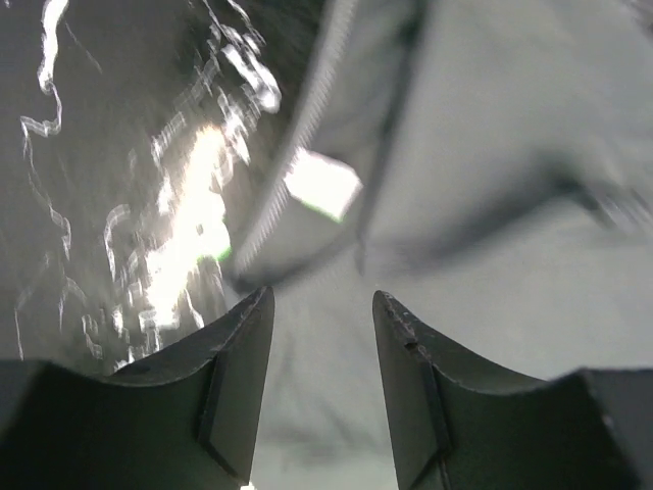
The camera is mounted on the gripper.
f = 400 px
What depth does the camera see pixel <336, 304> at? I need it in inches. 9.2 in from the camera.
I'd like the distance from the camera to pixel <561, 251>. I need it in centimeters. About 23.1 cm.
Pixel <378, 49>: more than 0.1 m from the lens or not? yes
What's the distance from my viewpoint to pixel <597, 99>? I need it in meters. It's 0.203 m away.
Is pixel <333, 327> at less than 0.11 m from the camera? no
